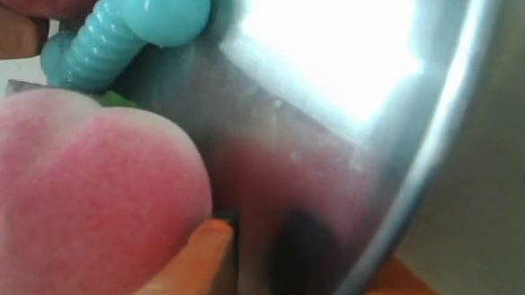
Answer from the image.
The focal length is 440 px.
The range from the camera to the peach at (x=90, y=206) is 9.9 centimetres.
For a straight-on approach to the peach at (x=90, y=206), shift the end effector 4.3 centimetres left and 2.0 centimetres up.
